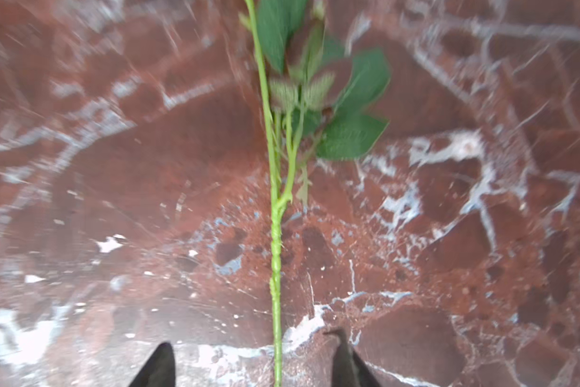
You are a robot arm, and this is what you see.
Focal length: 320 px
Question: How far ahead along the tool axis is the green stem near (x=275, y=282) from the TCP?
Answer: About 9.3cm

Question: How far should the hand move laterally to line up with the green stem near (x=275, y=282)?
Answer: 1.4cm right

